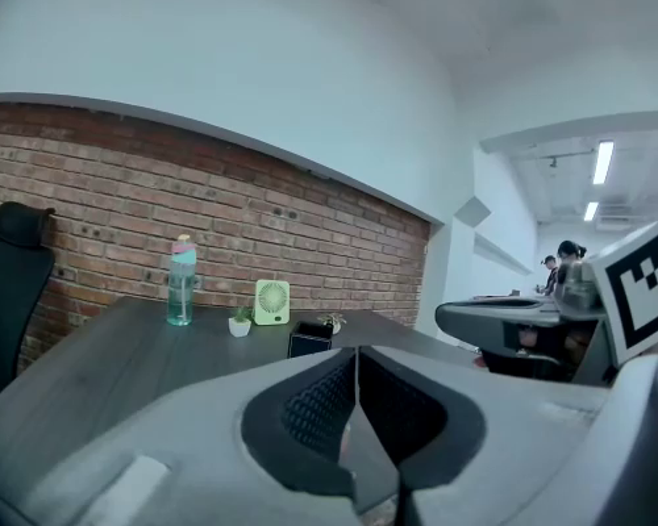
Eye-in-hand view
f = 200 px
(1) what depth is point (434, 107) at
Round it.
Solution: 1.16 metres
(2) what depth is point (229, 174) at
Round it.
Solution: 0.77 metres
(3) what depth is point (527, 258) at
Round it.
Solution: 2.94 metres
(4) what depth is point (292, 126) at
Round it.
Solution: 0.73 metres
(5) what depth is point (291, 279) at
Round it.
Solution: 0.95 metres
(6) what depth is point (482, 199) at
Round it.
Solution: 1.15 metres
